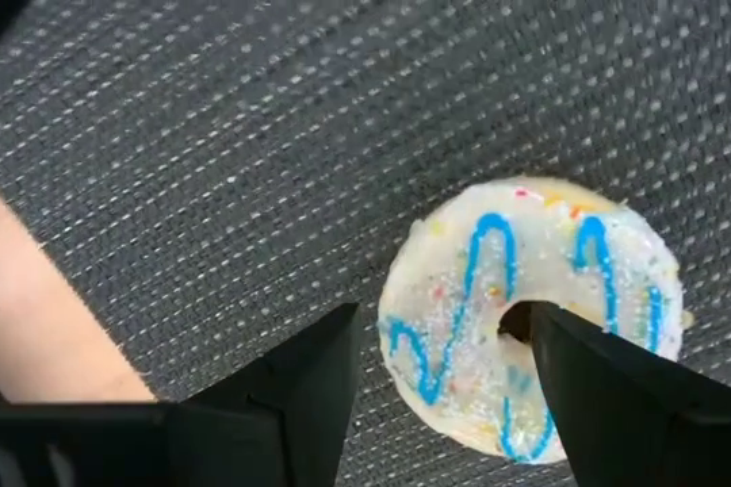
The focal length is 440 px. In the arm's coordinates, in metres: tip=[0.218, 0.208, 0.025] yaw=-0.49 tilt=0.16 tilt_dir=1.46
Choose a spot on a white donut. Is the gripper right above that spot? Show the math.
White donut: at (528, 238)
Going straight down, the gripper lands at: (449, 315)
Gap right in the picture: about 0.020 m
Gap up in the picture: about 0.021 m
Picture right, in the arm's axes = (cos(yaw), sin(yaw)) = (cos(-0.49), sin(-0.49)) = (0.882, -0.471)
Picture up, in the arm's axes = (-sin(yaw), cos(yaw)) = (0.471, 0.882)
Move = gap right * picture right + gap up * picture up = 0.020 * (0.882, -0.471) + 0.021 * (0.471, 0.882) = (0.028, 0.009) m
Target = tip + move = (0.218, 0.208) + (0.028, 0.009) = (0.246, 0.217) m
Length of the move = sqrt(0.028^2 + 0.009^2) = 0.029 m
Lined up (within 0.02 m)? 0.029 >= 0.02, so no
